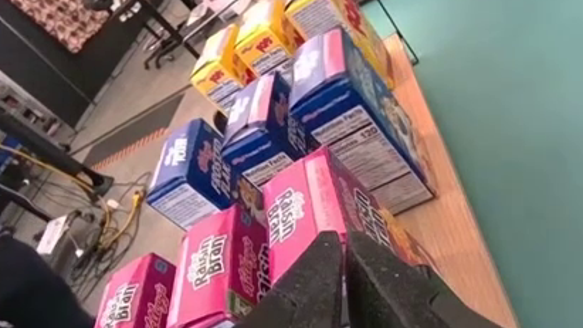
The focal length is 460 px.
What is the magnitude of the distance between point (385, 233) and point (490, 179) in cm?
16.9

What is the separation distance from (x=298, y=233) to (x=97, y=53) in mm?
5900

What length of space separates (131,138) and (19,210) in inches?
43.01

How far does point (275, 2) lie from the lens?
435 millimetres

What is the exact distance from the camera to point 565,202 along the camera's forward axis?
1.009 feet

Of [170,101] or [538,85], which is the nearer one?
[538,85]

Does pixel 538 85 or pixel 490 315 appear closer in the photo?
pixel 490 315

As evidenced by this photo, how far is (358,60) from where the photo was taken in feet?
0.990

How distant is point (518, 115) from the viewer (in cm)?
37.9

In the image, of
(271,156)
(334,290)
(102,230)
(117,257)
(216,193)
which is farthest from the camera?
(102,230)

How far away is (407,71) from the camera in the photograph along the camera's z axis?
0.447 metres

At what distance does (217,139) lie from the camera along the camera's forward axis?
14.84 inches

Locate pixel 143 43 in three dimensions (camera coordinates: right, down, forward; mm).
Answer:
(-1845, -1509, 5800)

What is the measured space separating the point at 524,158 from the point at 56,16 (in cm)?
576.6

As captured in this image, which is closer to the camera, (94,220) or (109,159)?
(94,220)

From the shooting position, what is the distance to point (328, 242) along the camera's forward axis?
0.322 ft

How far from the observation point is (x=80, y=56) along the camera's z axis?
5324mm

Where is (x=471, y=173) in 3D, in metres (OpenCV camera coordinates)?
(0.148, 0.008, 0.373)

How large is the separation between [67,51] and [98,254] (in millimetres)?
3163

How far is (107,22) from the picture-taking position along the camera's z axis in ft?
18.146

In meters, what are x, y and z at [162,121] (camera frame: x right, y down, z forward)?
(-1.061, -0.350, 3.808)

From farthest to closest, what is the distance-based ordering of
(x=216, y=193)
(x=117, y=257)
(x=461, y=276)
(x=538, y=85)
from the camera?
(x=117, y=257) > (x=538, y=85) > (x=216, y=193) > (x=461, y=276)

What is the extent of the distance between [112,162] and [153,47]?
189.8cm
